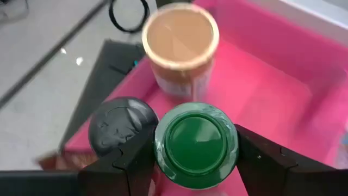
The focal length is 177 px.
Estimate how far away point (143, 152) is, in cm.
7.7
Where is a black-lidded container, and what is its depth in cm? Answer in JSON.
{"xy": [121, 122], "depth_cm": 10.5}
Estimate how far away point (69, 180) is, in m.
0.035
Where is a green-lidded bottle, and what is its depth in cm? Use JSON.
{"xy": [195, 142], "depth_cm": 8.1}
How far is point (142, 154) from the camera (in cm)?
7.6
